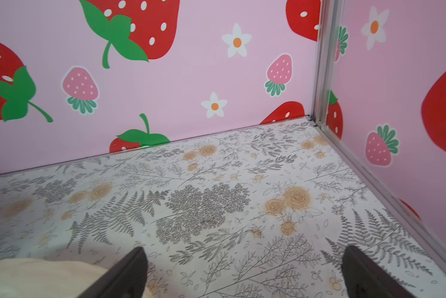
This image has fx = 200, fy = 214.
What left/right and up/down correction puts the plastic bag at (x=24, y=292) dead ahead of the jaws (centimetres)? left 21.6 cm, down 12.3 cm
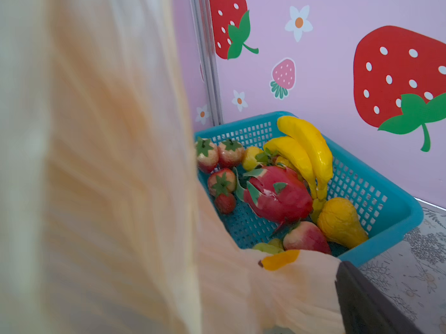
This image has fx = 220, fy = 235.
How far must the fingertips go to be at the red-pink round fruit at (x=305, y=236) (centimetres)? approximately 23.7 cm
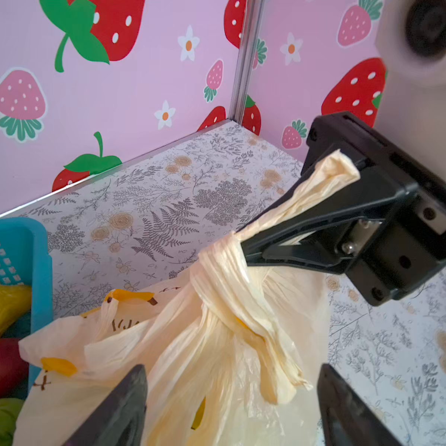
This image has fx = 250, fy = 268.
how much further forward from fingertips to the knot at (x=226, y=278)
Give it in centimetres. approximately 3.3 cm
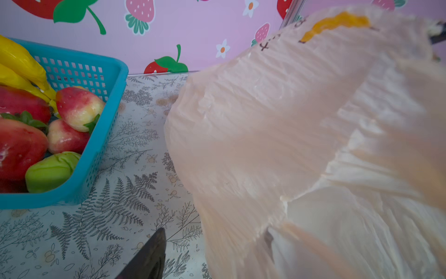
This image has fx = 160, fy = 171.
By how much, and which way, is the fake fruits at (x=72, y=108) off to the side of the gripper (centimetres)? left 21.2 cm
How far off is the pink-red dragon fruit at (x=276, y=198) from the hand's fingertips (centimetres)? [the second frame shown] approximately 24.6 cm
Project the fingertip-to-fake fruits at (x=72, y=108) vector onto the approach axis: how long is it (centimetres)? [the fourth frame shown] approximately 17.2 cm
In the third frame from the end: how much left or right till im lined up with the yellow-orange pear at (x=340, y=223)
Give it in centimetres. right 13.5 cm
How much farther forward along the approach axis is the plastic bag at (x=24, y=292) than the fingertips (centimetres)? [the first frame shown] approximately 5.5 cm
